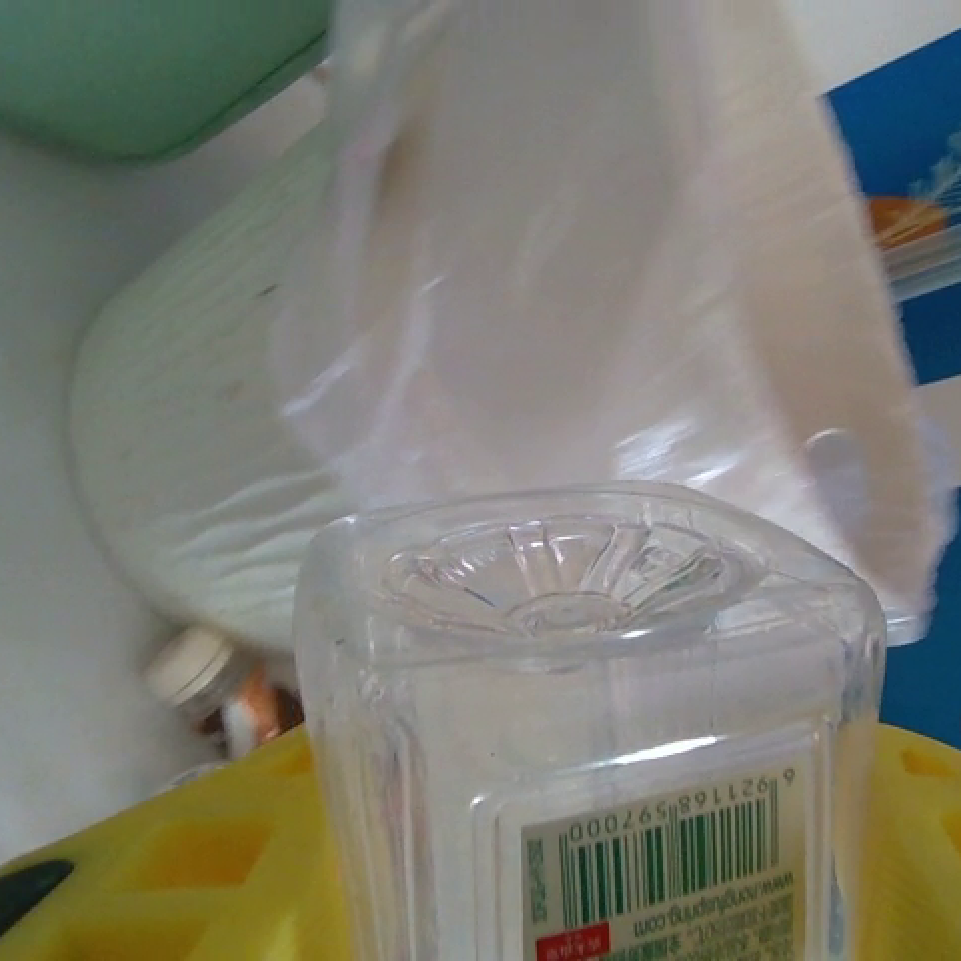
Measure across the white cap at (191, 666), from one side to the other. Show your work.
True size: about 2.4 cm
Edges: (168, 644), (208, 683)
Size in pixels = sqrt((208 - 168)^2 + (683 - 644)^2) = 56 px
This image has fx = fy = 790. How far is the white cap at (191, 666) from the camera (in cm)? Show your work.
Distance = focal length * true size / size in pixels = 790 * 2.4 / 56 = 33.9 cm
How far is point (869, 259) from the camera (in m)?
0.39
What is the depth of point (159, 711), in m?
0.34
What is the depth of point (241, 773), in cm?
8.0
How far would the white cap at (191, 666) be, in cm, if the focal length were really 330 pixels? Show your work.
Distance = focal length * true size / size in pixels = 330 * 2.4 / 56 = 14.1 cm
